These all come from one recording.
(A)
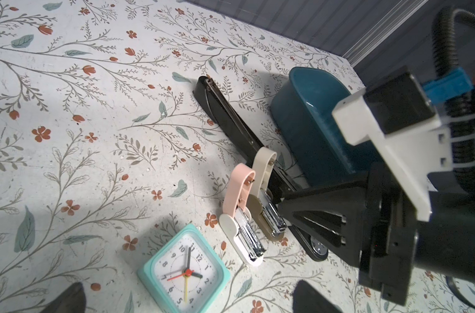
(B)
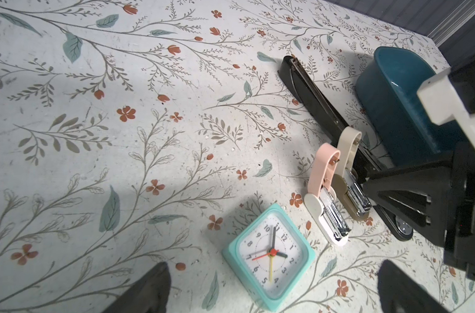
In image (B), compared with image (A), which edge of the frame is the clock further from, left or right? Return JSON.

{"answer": "left"}

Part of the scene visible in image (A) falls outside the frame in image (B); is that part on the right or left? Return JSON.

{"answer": "right"}

